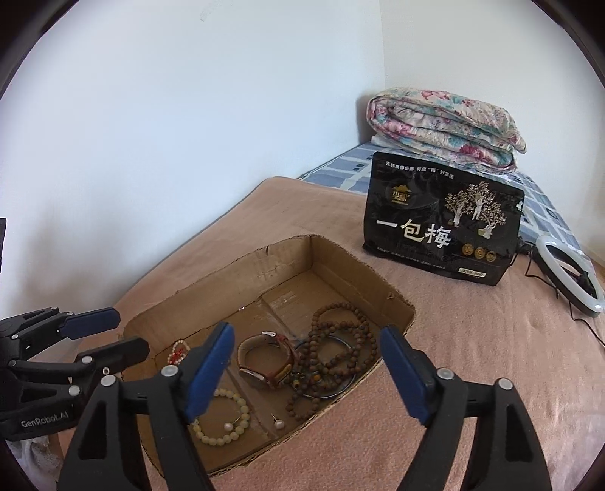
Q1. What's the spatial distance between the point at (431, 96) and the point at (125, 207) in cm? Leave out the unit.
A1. 106.9

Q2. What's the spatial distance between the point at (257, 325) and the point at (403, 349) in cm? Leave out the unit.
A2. 19.5

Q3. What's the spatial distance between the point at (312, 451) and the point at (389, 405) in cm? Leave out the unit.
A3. 8.3

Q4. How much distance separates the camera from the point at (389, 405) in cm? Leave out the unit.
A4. 17.9

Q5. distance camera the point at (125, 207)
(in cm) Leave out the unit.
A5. 28.0

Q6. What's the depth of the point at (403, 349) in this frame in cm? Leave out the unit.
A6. 8.8

